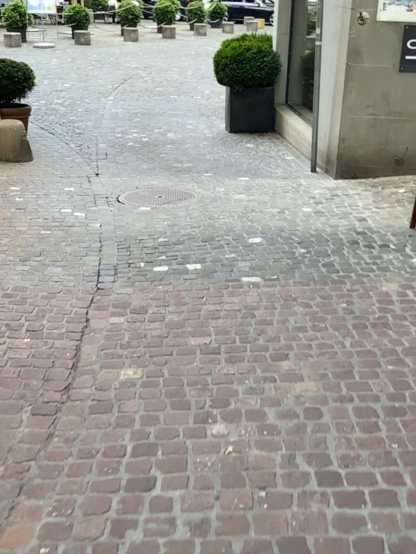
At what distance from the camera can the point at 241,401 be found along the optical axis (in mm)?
2900

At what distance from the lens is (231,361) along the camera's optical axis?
3251mm

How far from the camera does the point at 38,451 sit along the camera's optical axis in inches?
102

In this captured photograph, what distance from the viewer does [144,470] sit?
2.46m

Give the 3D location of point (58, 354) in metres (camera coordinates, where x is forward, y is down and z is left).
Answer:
(3.34, 0.36, 0.70)

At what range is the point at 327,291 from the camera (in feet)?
13.2

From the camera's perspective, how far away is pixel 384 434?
262cm

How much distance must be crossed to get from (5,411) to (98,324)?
913 millimetres

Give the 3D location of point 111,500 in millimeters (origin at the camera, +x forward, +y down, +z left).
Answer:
(2308, 727, 312)

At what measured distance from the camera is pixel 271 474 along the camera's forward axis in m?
2.42

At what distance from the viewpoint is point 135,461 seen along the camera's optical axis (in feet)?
8.28

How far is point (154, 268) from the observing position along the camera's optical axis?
4487 mm

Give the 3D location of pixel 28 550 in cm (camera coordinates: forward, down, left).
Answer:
(210, 80, 53)
